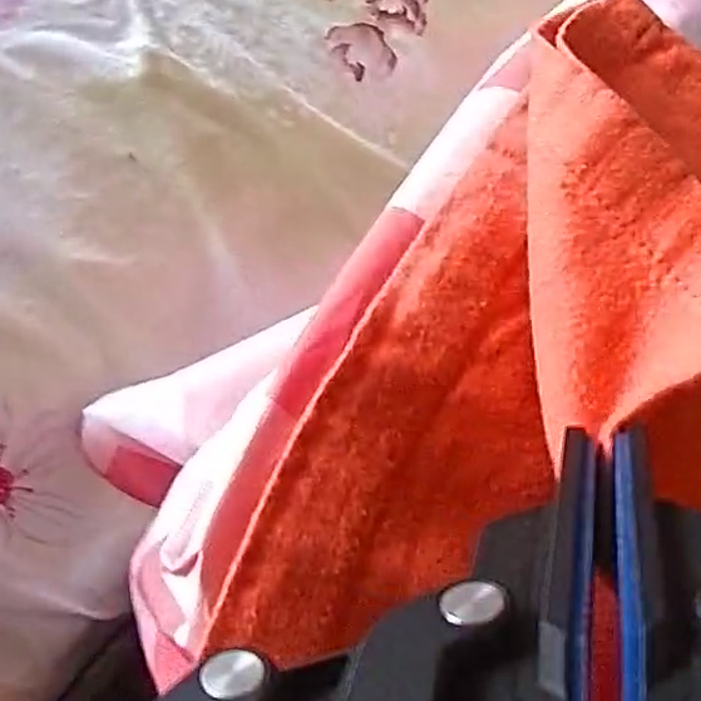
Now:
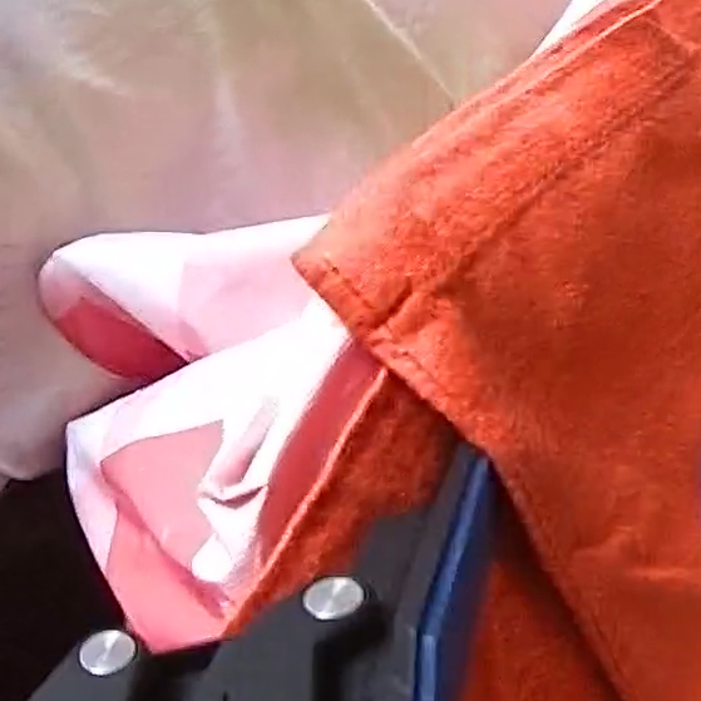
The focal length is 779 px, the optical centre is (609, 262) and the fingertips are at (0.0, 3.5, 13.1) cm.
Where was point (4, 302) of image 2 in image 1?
[54, 464]
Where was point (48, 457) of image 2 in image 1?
[122, 595]
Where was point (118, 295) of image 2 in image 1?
[143, 436]
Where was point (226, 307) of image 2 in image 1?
[217, 421]
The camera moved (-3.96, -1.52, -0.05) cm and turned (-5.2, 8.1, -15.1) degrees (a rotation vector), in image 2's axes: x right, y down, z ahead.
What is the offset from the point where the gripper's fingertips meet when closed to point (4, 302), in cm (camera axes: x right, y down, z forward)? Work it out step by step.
Match in image 1: (54, 464)
Lens distortion: too large to triangulate
Estimated depth ~ 17.1 cm
Right of the camera ~ -17.1 cm
Down from the camera ~ 1.1 cm
From the fingertips = (right, down, depth) - fingertips = (-17.1, 1.1, 17.1) - (0.0, 3.5, 13.1) = (-17.1, -2.4, 4.0) cm
Between the fingers? no
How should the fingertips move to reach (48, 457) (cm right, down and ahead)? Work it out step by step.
Match in image 1: (122, 595)
Lens distortion: too large to triangulate
Estimated depth ~ 18.1 cm
Right of the camera ~ -16.6 cm
Down from the camera ~ 5.8 cm
From the fingertips = (right, down, depth) - fingertips = (-16.6, 5.8, 18.1) - (0.0, 3.5, 13.1) = (-16.6, 2.3, 5.0) cm
Between the fingers? no
